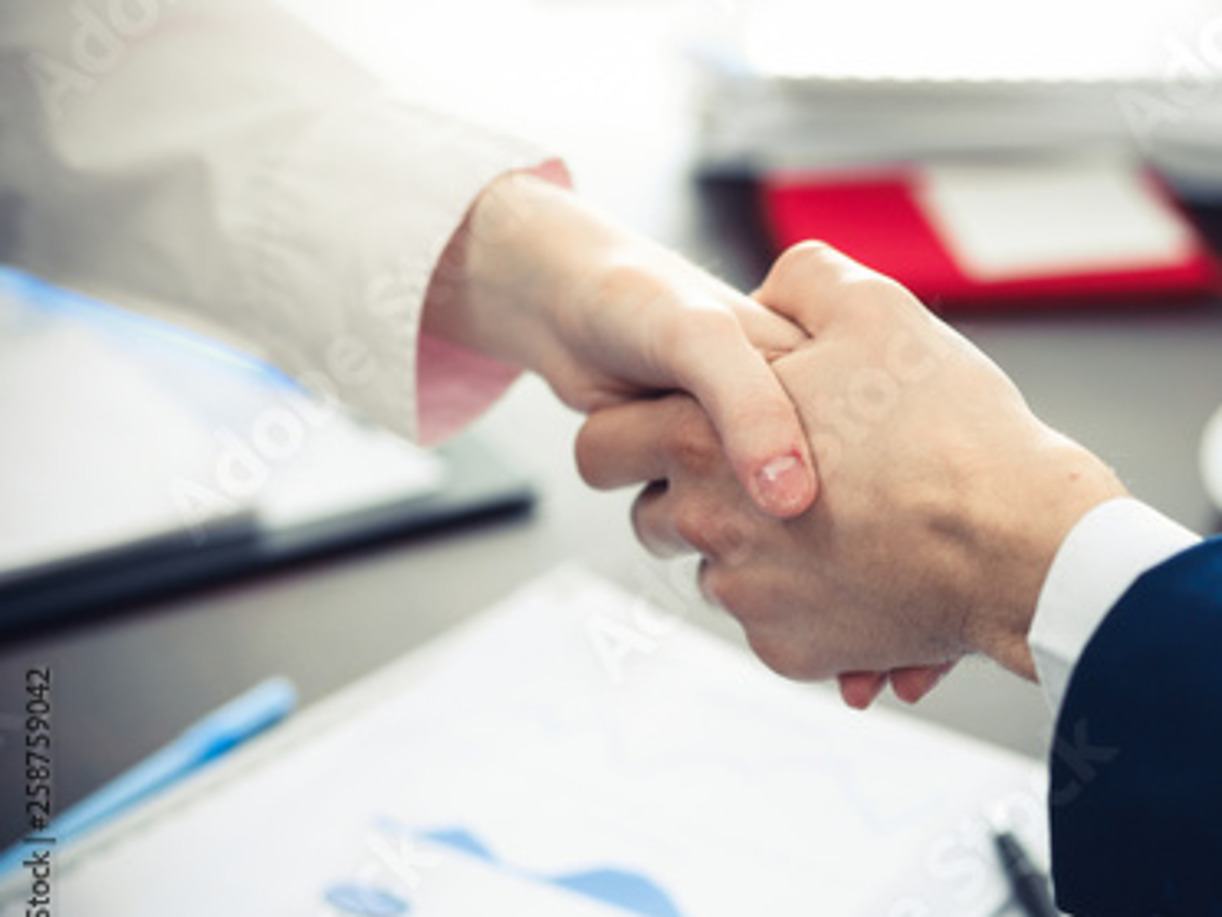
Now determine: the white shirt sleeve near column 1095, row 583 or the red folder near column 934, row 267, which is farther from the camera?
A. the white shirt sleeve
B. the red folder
B
